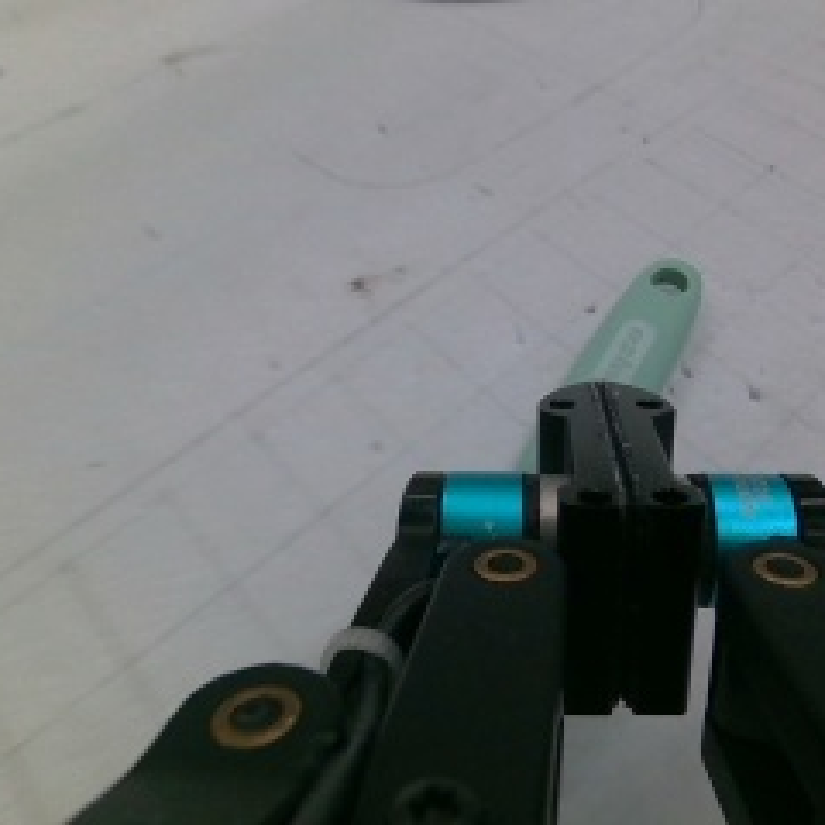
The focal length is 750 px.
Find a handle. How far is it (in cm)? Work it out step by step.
Pixel: (634, 335)
Opposite edges: (610, 313), (678, 354)
Size in pixels = √((678 - 610)² + (354 - 313)²) = 79 px
Physical size ≈ 1.6 cm
Distance from the camera = focal length · physical size / size in pixels = 750 · 1.6 / 79 = 15.2 cm
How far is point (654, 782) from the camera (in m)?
0.110
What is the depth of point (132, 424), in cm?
14.9
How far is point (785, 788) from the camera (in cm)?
6.3
